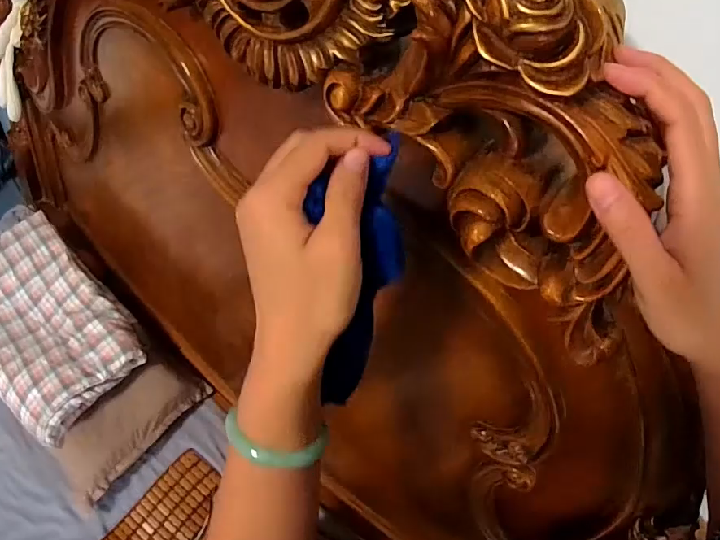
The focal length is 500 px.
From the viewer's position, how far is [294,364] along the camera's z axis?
257 mm

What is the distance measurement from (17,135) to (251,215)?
1265 millimetres

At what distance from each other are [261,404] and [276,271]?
0.271 feet

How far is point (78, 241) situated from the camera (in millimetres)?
1227

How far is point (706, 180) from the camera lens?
0.601 feet

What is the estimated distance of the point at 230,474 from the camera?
303mm

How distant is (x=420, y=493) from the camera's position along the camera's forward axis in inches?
28.28

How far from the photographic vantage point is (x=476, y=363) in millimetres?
451

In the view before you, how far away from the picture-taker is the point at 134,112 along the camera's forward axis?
635 mm

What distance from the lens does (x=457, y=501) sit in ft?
2.167

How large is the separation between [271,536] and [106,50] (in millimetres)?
648

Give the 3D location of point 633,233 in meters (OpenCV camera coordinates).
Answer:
(0.121, -0.015, 0.197)

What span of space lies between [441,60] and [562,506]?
0.477 m

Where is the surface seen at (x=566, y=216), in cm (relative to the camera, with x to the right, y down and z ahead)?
(11.2, -2.8, 25.4)

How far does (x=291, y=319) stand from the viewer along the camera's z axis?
246 millimetres

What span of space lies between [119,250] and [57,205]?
1.332ft

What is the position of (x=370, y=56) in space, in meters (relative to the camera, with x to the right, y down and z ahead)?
(0.005, -0.143, 0.313)
